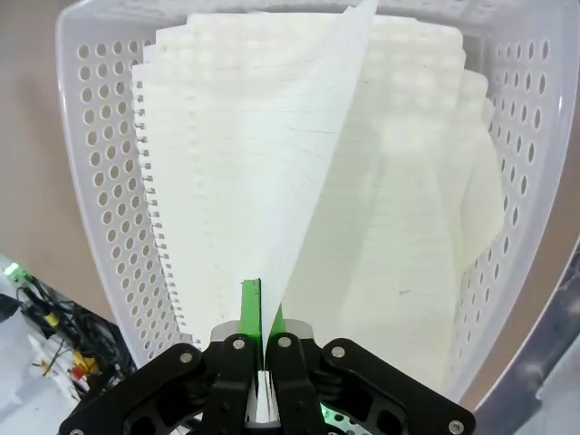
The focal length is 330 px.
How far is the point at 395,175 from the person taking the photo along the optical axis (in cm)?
14.6

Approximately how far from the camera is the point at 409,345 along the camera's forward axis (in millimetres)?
187

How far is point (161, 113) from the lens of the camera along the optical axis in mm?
168

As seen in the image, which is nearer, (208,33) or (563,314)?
(208,33)

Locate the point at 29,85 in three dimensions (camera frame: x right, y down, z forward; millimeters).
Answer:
(-262, -140, 234)

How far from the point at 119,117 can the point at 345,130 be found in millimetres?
126

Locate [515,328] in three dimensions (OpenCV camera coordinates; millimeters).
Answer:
(158, 72, 185)

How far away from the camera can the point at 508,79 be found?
10.1 cm

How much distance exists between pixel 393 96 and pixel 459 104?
0.097 ft

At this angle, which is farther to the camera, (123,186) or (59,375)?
(59,375)

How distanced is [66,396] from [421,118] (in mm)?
1565

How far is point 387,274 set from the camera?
17.5 cm

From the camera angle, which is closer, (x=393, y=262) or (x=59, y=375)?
(x=393, y=262)

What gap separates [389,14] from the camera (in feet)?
0.408

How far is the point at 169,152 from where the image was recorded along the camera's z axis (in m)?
0.177

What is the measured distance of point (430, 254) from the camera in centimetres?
15.8

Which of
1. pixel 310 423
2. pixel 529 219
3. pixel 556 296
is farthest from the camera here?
pixel 556 296

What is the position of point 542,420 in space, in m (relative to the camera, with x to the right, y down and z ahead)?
(1.274, 0.982, 1.075)

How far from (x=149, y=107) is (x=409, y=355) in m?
0.219

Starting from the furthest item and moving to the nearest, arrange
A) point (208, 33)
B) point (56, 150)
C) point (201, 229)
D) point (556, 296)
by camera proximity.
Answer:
point (556, 296) > point (56, 150) > point (201, 229) > point (208, 33)

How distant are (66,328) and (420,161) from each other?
93.6 centimetres

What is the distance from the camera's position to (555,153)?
0.074m

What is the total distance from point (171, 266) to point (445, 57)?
0.695ft
